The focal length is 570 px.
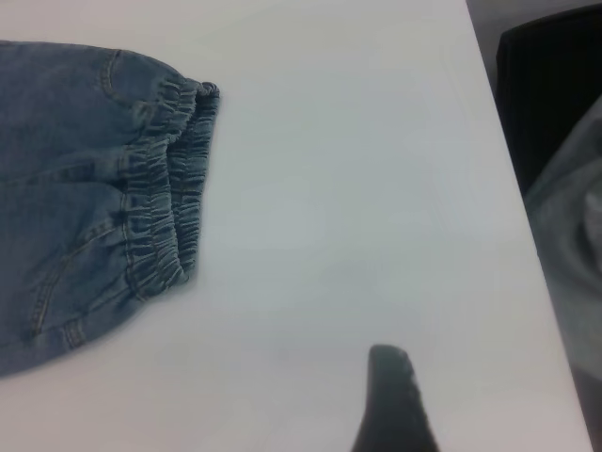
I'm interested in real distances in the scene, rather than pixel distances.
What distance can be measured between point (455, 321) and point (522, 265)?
0.239 feet

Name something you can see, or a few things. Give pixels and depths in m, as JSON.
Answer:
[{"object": "waistband", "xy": [165, 188], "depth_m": 0.501}]

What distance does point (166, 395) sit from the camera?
0.413 m

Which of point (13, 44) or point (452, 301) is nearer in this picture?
point (452, 301)

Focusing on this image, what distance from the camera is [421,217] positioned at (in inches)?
18.66

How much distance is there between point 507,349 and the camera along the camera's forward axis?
0.411 metres

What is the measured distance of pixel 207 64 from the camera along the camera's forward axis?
583 mm

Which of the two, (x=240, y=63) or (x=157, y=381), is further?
(x=240, y=63)

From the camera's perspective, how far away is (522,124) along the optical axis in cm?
61.6

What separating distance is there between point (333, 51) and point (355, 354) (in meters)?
0.317

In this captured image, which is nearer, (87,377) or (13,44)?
(87,377)

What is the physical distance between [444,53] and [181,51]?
26.7cm

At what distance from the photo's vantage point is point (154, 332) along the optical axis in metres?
0.439

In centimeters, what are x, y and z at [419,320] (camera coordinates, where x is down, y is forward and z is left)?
(6.7, 42.8, -9.2)

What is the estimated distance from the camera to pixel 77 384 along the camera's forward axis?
0.422 meters

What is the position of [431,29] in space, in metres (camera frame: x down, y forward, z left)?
(-0.204, 0.586, -0.138)

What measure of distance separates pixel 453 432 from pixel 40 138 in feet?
1.424

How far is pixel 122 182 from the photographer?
508 millimetres
